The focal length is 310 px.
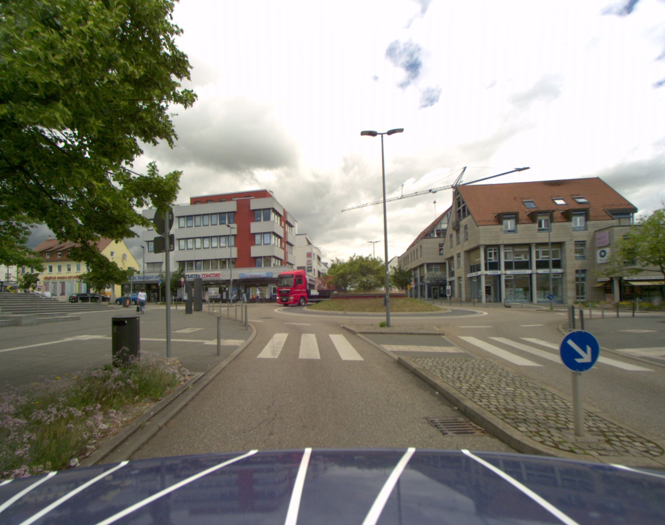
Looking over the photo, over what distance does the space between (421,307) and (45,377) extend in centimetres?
2225

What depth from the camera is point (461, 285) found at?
149 feet

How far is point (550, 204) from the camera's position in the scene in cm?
4193

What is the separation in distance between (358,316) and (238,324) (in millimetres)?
9210

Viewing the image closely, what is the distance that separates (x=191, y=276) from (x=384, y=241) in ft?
127

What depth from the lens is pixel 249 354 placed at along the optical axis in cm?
801

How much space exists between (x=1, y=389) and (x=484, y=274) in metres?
41.4

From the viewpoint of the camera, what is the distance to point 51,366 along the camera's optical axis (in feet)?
19.6

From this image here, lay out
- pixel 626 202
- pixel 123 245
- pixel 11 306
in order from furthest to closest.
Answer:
pixel 626 202
pixel 11 306
pixel 123 245

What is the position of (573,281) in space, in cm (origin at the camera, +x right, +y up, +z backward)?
(2760, -245, -3770)

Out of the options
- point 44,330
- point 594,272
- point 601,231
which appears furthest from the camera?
point 601,231

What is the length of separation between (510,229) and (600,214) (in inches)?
418

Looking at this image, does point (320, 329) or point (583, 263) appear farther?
point (583, 263)

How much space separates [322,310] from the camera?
79.0 feet

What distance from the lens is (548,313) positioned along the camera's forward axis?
85.8 feet

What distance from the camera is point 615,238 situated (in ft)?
117

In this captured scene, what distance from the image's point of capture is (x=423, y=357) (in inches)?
314

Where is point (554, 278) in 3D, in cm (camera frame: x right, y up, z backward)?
(2613, -214, -3863)

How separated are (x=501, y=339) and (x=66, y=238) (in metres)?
12.8

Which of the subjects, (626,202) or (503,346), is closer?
(503,346)

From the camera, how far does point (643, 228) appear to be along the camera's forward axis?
103 ft

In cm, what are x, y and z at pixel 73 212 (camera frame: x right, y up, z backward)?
(-176, 34, -198)

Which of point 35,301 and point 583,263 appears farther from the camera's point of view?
point 583,263
